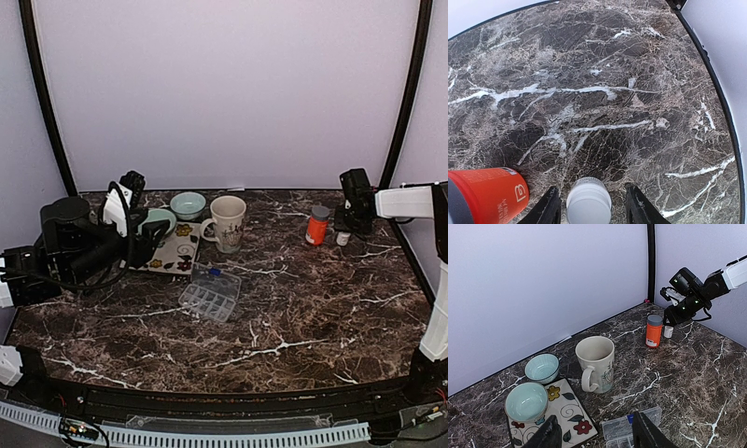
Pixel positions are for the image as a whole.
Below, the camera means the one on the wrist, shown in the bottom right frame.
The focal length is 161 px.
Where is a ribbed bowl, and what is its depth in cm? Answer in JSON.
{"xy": [541, 368], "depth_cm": 48.8}
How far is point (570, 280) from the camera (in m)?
0.586
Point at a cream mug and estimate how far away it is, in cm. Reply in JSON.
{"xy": [596, 361], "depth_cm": 33.8}
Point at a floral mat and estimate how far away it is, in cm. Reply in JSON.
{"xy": [572, 410], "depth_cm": 37.7}
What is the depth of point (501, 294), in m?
0.459
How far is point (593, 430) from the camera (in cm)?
32.3
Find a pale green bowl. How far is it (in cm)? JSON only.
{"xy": [526, 402], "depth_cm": 37.3}
